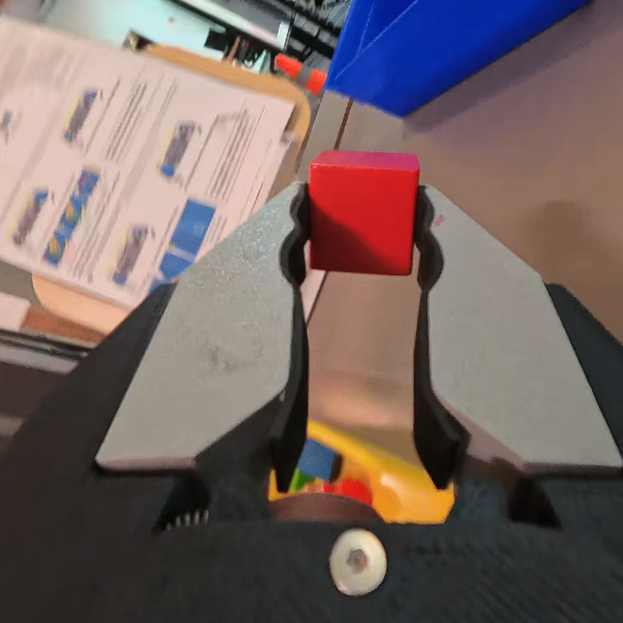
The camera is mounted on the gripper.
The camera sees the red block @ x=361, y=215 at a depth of 5.0 inches.
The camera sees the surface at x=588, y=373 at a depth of 2.9 inches.
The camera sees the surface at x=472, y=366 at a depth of 3.0 inches.
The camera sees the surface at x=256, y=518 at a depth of 2.4 inches.
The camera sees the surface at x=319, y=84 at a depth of 80.4 inches.
